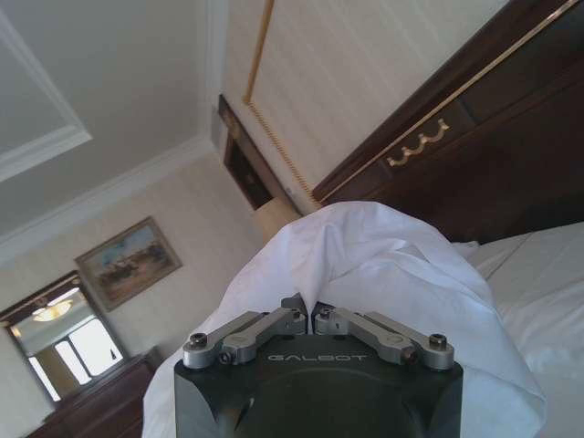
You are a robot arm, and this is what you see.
The distance from the camera to pixel <415, 37> is 1.1m.
Pixel <25, 228> lies at roughly 3.2m from the camera.
Of pixel <116, 91> and pixel <63, 328>, the one nearer the lens is pixel <116, 91>.
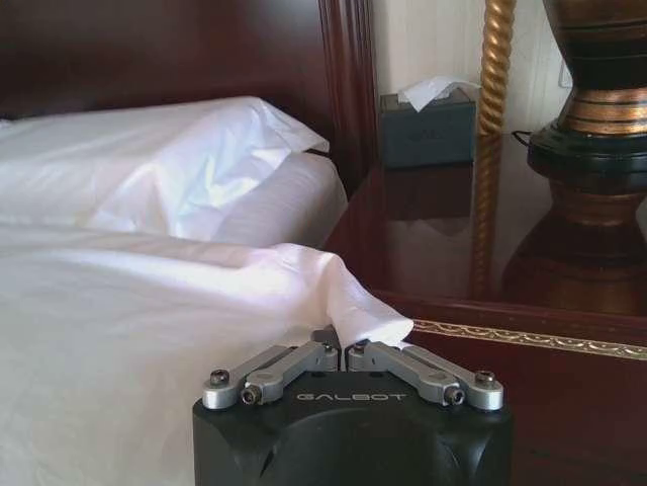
The distance from the camera to pixel <396, 73> is 0.8m.
Pixel <238, 60> lies at roughly 0.8m from the camera.
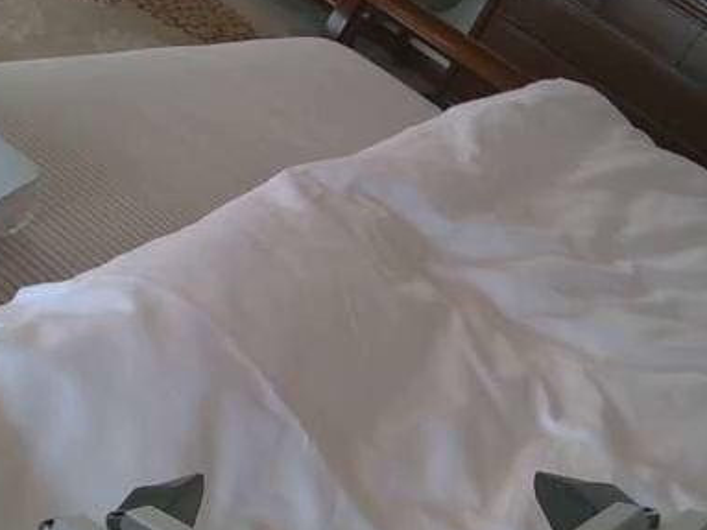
The distance from the camera to pixel <87, 296> is 0.3m.
Pixel <237, 311> lies at roughly 0.4m from the camera.
